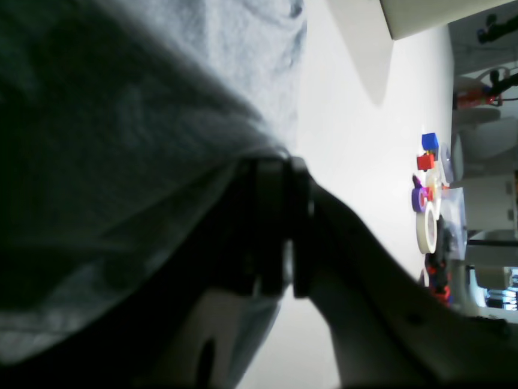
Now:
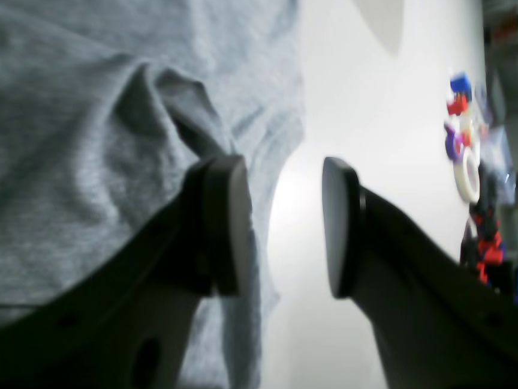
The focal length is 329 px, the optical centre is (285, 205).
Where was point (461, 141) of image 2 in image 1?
[425, 195]
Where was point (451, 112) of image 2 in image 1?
[419, 167]
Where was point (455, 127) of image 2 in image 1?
[422, 182]
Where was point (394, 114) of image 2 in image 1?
[371, 161]
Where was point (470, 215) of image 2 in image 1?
[425, 265]
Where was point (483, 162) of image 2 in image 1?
[441, 218]
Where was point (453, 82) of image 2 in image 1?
[424, 140]
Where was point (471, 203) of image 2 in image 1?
[427, 254]
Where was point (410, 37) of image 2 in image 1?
[393, 93]
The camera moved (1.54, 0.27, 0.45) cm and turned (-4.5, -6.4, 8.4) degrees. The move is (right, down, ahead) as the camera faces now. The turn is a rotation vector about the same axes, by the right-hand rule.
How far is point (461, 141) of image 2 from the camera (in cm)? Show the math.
In image 1: (425, 195)
Lens distortion: small
With the camera's turn undone = (425, 195) rotated by (4.5, 6.4, -8.4) degrees = (467, 143)
Shift in x = 467 - 461 = 6 px, too small to triangulate
Depth by eye ≈ 75.5 cm
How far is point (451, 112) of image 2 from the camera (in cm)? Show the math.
In image 1: (419, 167)
Lens distortion: small
With the camera's turn undone = (419, 167) rotated by (4.5, 6.4, -8.4) degrees = (457, 114)
Shift in x = 457 - 451 = 6 px, too small to triangulate
Depth by eye ≈ 75.3 cm
